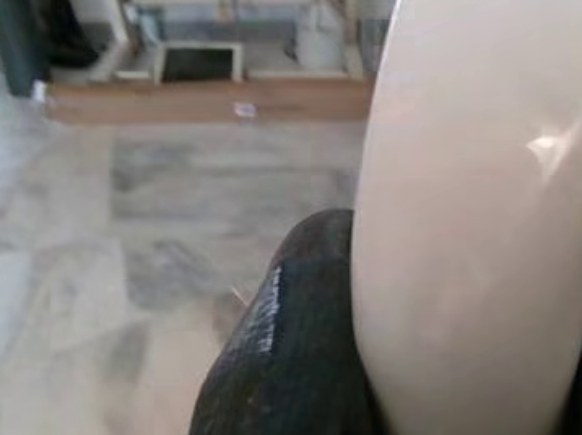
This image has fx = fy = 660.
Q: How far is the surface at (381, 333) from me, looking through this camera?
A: 6.0 cm.
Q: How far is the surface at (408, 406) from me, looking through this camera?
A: 6.0 cm.
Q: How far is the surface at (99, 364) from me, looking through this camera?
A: 107.5 cm.
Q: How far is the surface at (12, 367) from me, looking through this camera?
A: 107.9 cm.
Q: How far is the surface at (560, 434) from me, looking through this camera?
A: 6.0 cm.
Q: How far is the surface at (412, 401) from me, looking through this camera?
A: 6.0 cm.
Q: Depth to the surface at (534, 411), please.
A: 5.8 cm.
